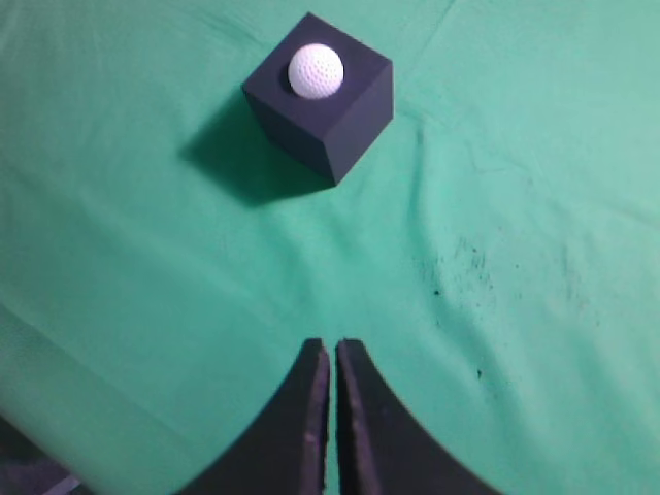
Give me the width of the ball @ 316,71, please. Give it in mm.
Approximately 40 mm.
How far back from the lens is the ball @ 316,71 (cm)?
Maybe 35.6 cm.
